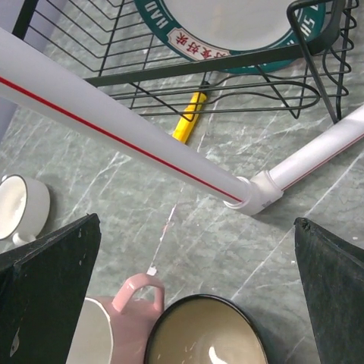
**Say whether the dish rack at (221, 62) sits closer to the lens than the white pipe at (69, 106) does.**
no

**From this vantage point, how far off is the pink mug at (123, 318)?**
I'd say 298 mm.

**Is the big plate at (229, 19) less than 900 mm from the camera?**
yes

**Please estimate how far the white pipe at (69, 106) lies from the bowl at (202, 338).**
That's roughly 271 mm.

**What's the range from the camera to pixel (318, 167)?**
About 331 mm.

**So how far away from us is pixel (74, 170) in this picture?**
560 mm from the camera.

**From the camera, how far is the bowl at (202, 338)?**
Maybe 332 mm.

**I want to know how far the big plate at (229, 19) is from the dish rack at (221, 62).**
148 mm

